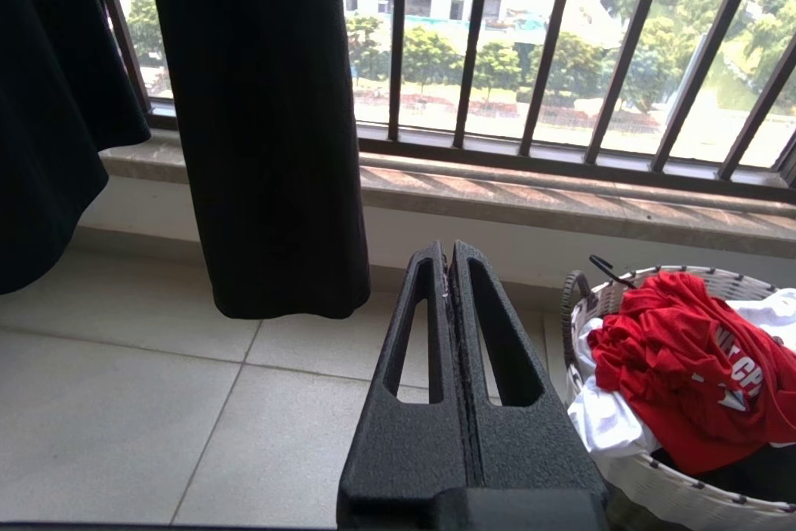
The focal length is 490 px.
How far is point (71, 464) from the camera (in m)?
0.841
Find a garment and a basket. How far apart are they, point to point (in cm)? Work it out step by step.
Garment: pixel (709, 380), depth ≈ 52.7 cm
Basket: pixel (683, 501), depth ≈ 54.6 cm
Difference across the image ≈ 14.0 cm
Depth difference = 54.6 - 52.7 = 1.9 cm
Distance = sqrt(difference across the image^2 + depth difference^2) = sqrt(14.0^2 + 1.9^2) = 14.1 cm
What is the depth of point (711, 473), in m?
0.570
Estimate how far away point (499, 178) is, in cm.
101.8
